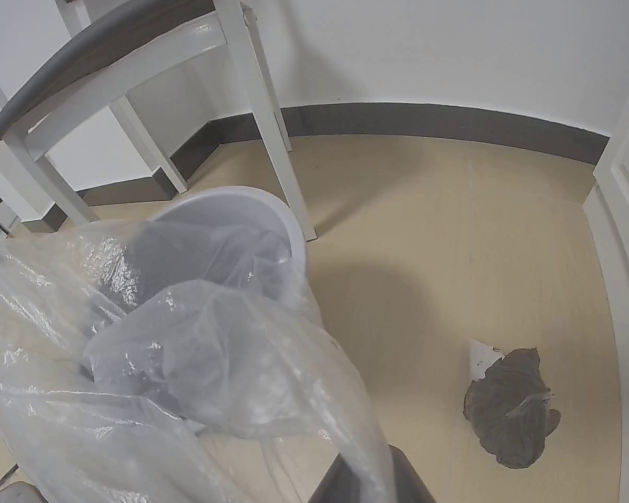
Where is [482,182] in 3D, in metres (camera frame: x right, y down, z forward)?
(0.358, -0.167, 0.530)

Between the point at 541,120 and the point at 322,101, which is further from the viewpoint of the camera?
the point at 322,101

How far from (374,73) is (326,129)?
0.212 metres

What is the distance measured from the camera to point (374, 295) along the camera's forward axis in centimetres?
41.8

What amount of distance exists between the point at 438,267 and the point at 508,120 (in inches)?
18.46

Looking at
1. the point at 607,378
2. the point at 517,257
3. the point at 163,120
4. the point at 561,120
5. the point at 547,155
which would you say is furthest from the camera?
the point at 163,120

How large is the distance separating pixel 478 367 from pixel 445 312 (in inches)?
4.13

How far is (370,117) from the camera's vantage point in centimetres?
70.8

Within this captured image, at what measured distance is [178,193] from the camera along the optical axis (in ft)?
2.657

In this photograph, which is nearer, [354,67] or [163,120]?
[354,67]

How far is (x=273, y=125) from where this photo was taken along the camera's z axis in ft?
1.193

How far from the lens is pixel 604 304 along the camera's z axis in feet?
0.944

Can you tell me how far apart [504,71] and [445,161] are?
0.259 m

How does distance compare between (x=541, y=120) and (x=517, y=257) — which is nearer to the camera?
(x=517, y=257)

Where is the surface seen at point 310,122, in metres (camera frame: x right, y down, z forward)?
(-0.022, -0.375, 0.781)

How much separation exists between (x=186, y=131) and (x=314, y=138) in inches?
15.61

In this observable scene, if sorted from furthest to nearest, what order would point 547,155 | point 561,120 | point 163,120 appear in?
point 163,120 → point 547,155 → point 561,120

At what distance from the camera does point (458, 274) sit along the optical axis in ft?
1.316

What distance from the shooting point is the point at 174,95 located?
747 millimetres

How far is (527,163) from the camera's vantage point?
544 millimetres

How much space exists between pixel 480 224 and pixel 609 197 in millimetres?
249

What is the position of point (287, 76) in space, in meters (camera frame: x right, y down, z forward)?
(-0.086, -0.473, 0.700)

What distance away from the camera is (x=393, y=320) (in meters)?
0.381
